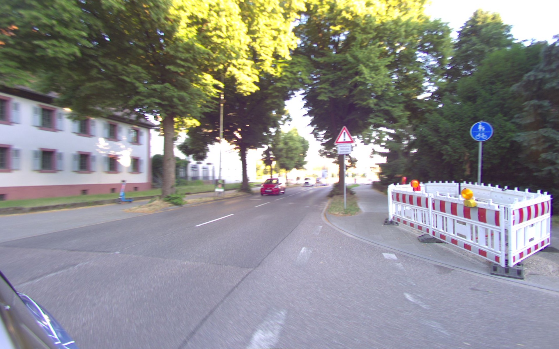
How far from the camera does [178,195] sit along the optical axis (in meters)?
14.7

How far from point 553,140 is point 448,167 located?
4405 millimetres

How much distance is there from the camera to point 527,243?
4.85 m

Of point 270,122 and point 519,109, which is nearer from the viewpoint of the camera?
point 519,109

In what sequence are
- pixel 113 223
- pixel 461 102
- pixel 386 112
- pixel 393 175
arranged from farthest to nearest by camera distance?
pixel 393 175 → pixel 386 112 → pixel 461 102 → pixel 113 223

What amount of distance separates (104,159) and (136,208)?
636 inches

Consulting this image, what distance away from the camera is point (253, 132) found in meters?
26.0

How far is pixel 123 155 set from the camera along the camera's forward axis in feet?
93.2

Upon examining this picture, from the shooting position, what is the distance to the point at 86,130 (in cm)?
2465

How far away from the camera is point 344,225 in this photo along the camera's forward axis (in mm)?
9773

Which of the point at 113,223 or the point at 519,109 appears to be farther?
the point at 519,109

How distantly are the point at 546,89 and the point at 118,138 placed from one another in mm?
30283

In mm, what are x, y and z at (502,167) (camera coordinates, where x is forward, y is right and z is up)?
(11989, 9393, 232)

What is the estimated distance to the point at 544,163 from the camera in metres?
9.56

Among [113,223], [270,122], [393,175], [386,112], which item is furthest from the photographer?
[393,175]

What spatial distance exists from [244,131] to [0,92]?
54.4 feet

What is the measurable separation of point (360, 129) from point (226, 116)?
39.1 feet

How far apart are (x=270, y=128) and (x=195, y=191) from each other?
946 cm

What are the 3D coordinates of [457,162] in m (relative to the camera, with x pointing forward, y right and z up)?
(12.09, 7.59, 0.45)

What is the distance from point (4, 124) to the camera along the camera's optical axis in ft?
60.4

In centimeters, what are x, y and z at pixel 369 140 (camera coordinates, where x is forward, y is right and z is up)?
(3196, 1038, 360)

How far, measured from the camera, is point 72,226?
8974 mm

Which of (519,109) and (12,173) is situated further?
(12,173)
